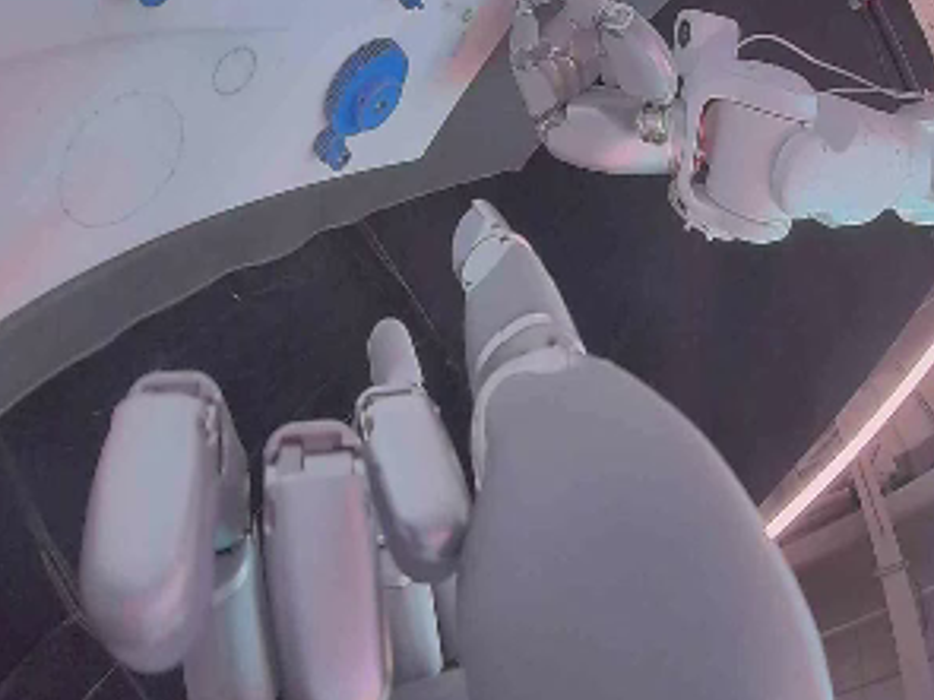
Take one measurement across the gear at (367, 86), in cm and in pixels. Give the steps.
Real span ≈ 7.9 cm
Edge pixels: (319, 159), (395, 46)
Apparent span = √((395 - 319)² + (159 - 46)²) = 136 px
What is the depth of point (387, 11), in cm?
20.4
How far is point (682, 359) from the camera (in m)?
1.118
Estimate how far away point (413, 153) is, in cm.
39.4
